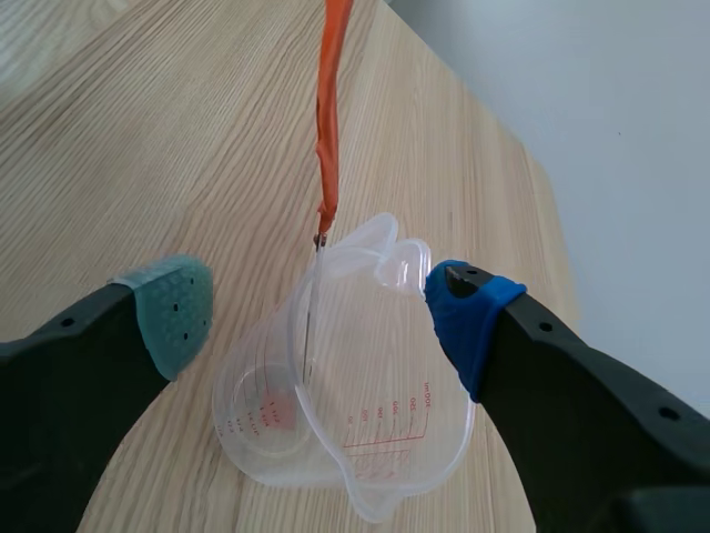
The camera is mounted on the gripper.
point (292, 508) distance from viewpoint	20.6 centimeters
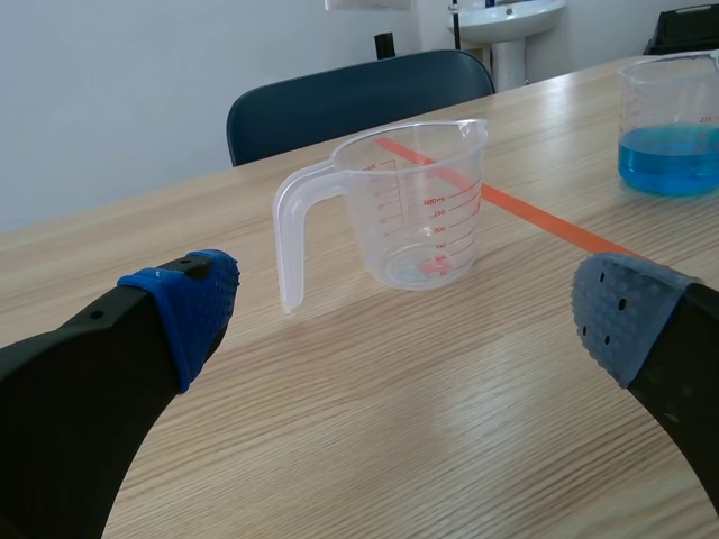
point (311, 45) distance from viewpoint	113.1 centimeters
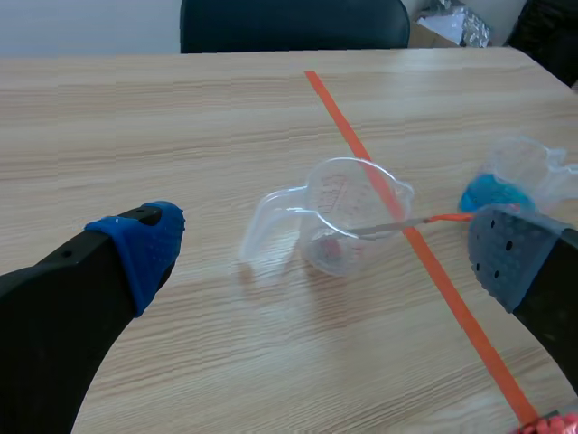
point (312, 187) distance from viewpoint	32.8 centimeters
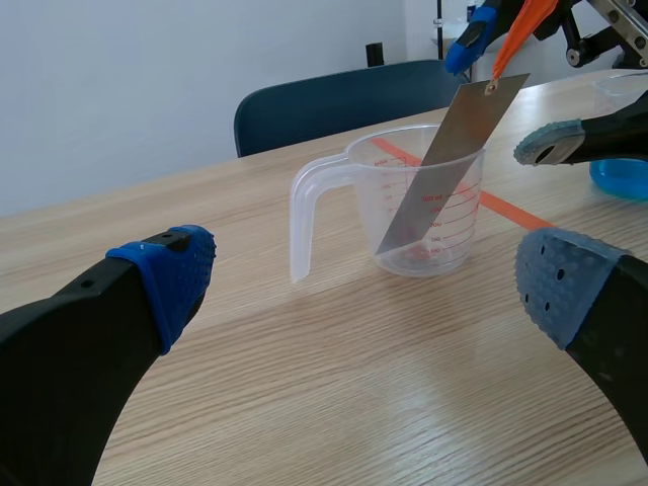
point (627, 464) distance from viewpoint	15.7 centimeters
